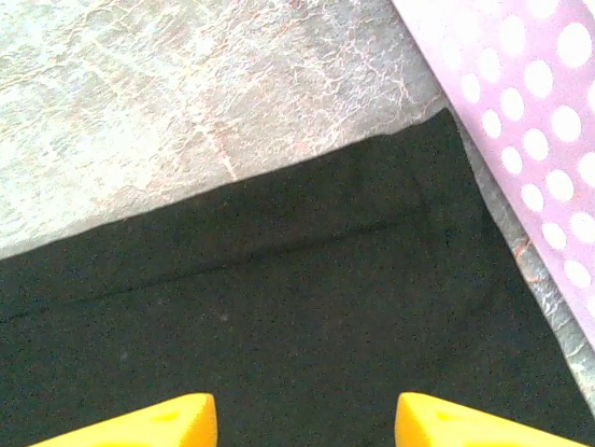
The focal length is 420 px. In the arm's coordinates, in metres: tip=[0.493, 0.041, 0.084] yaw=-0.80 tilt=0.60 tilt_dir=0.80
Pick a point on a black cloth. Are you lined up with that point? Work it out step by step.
Black cloth: at (337, 282)
Spot straight below the gripper: (309, 374)
Gap right in the image: about 0.010 m
Gap up in the image: about 0.035 m
Image right, in the arm's axes = (cos(yaw), sin(yaw)) = (cos(-0.80), sin(-0.80)) = (0.697, -0.717)
Image up, in the arm's axes = (-sin(yaw), cos(yaw)) = (0.717, 0.697)
Move = gap right * image right + gap up * image up = 0.010 * (0.697, -0.717) + 0.035 * (0.717, 0.697) = (0.032, 0.017) m
Target = tip + move = (0.493, 0.041) + (0.032, 0.017) = (0.525, 0.058) m
Distance to move = sqrt(0.032^2 + 0.017^2) = 0.036 m
Lined up (within 0.02 m)? 0.036 >= 0.02, so no
